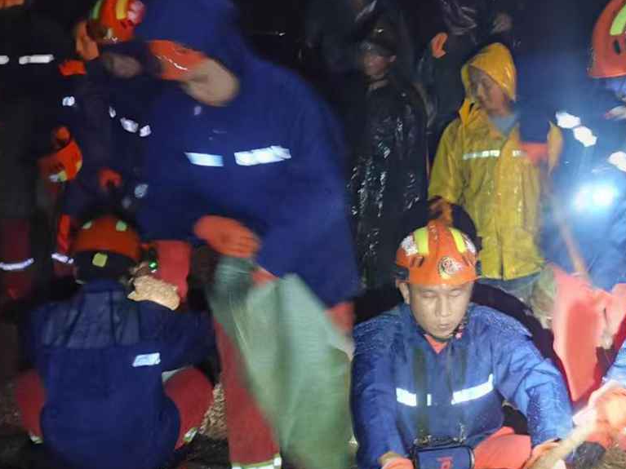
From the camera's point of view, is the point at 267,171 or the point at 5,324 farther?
the point at 5,324

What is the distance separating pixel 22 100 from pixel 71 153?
0.68m

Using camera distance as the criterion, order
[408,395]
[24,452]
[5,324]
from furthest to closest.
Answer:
[5,324], [24,452], [408,395]

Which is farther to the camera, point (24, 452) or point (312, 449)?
point (24, 452)

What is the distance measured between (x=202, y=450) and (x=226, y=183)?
1771 mm

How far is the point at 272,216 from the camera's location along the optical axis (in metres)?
4.06

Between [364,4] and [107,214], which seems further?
[364,4]

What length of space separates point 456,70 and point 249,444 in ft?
9.13

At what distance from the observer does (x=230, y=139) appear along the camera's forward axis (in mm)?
4061

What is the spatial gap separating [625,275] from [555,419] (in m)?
0.61

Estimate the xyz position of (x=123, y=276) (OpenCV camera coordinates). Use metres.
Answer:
(-0.85, 0.20, 4.39)

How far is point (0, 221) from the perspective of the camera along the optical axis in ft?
22.2

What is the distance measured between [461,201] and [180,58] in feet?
5.61

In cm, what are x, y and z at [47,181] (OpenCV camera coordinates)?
(-180, -35, 675)

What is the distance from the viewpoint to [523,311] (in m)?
4.84

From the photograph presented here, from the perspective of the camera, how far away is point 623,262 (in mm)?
2876

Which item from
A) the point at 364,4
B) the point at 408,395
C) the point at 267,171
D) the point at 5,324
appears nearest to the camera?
the point at 408,395

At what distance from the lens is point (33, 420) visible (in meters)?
4.72

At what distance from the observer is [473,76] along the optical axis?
4.77 meters

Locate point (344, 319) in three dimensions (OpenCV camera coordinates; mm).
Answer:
(144, 377, 4024)

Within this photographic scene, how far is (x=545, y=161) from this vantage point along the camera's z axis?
4808 millimetres

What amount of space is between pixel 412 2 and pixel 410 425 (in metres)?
6.22

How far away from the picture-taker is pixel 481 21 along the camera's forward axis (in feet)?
19.3
